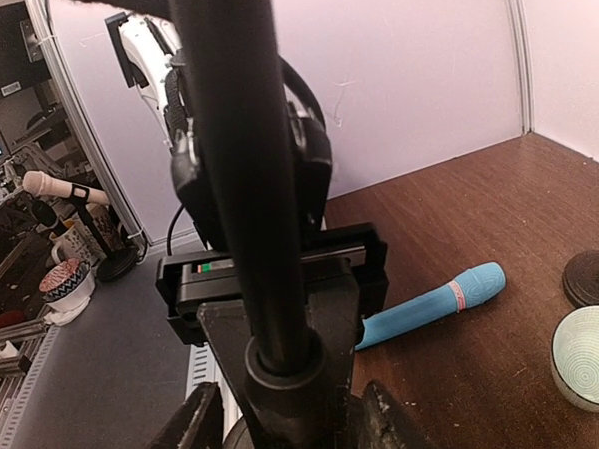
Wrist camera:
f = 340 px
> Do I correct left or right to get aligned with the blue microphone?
Right
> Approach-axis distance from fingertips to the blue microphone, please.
21.8cm
